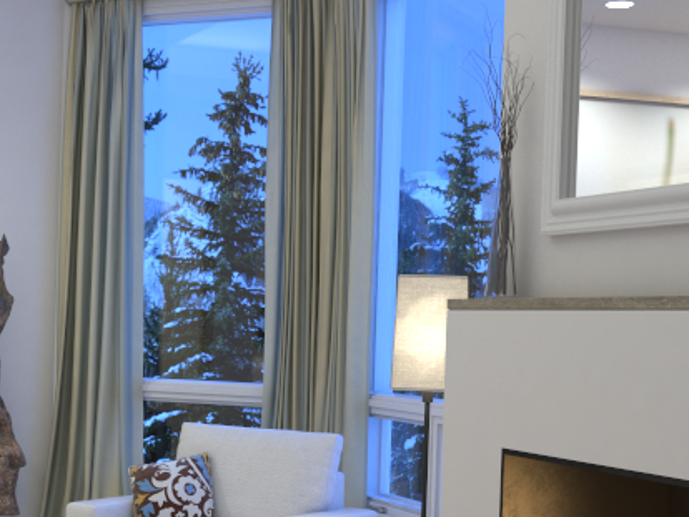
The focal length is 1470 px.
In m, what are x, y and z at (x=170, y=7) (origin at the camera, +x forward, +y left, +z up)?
(5.94, 0.70, 1.01)

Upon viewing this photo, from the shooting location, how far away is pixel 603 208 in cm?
334

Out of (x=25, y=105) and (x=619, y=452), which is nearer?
(x=619, y=452)

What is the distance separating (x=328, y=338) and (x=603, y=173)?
2.31 meters

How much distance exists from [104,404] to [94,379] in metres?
0.11

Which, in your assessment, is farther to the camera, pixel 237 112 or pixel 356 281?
pixel 237 112

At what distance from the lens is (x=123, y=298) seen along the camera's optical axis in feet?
19.3

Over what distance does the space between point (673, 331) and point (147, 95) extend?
351 cm

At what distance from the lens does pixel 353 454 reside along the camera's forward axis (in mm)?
5316

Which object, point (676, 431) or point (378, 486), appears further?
point (378, 486)

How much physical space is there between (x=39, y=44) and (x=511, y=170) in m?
3.01

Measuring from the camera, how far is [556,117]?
3.51 metres

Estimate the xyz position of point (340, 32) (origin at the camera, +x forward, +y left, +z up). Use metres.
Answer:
(5.52, 0.02, 0.83)

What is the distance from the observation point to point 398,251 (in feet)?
17.5

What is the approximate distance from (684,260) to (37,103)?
3596 mm

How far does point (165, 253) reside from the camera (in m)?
5.99

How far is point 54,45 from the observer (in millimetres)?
6100

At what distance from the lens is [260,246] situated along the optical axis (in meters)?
5.86

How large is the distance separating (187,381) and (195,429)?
2.71 feet

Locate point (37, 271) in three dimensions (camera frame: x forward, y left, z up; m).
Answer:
(6.04, 1.27, -0.05)

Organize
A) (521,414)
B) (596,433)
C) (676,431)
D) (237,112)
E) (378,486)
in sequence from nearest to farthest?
(676,431)
(596,433)
(521,414)
(378,486)
(237,112)

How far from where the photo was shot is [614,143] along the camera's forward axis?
3.34 m

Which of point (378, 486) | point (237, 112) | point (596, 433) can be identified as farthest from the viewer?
point (237, 112)
